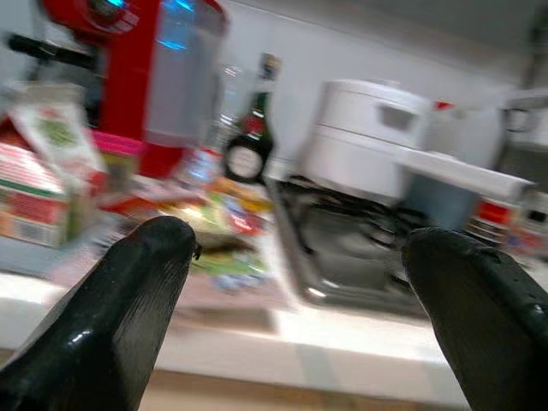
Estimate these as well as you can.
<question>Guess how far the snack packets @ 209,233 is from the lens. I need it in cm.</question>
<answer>around 24 cm</answer>
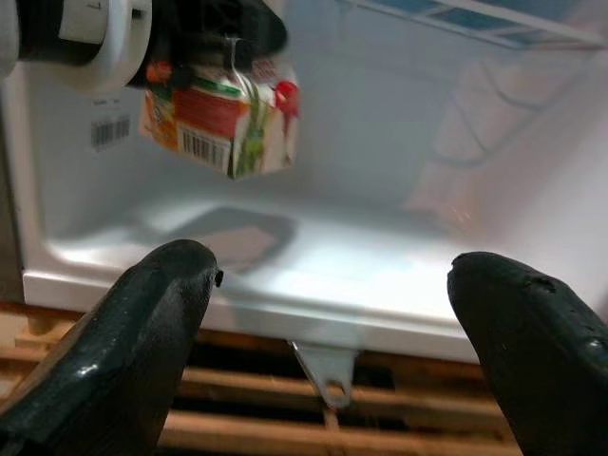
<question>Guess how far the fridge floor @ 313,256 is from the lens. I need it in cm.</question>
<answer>around 28 cm</answer>
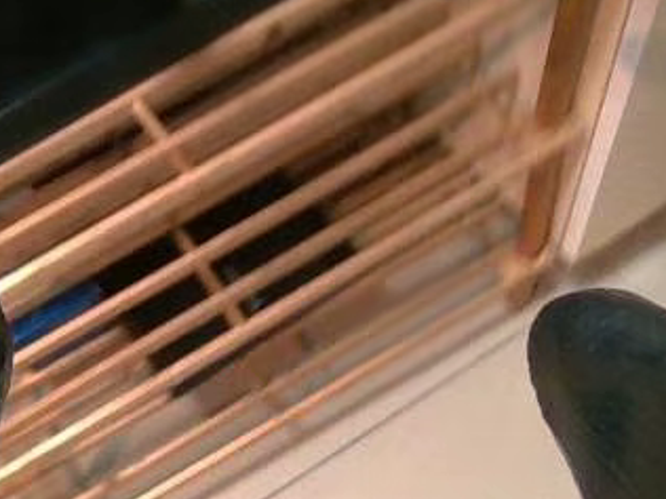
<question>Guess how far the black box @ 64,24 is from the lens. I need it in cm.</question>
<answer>around 45 cm</answer>
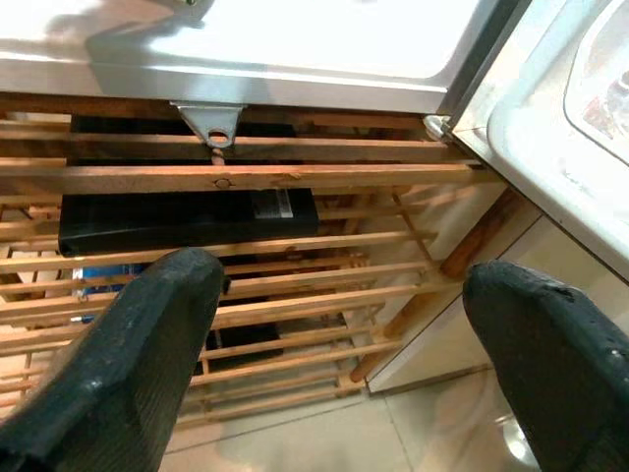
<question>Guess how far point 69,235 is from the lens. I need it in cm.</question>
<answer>around 35 cm</answer>
